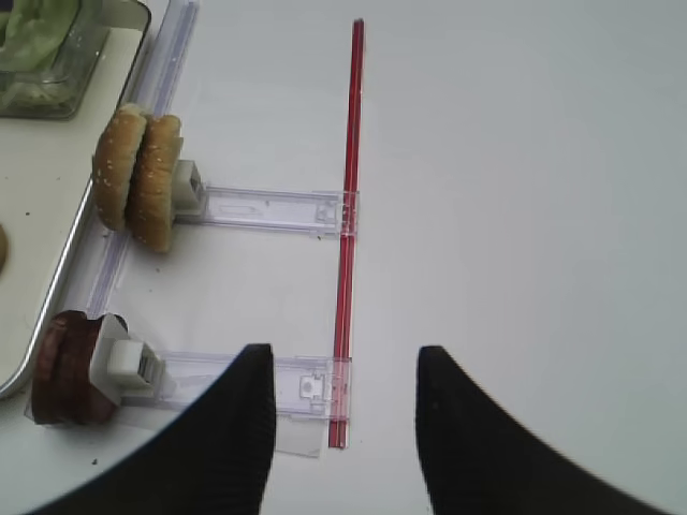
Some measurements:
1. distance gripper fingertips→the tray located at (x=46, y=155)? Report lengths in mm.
~386 mm
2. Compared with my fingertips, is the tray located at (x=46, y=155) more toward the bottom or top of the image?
top
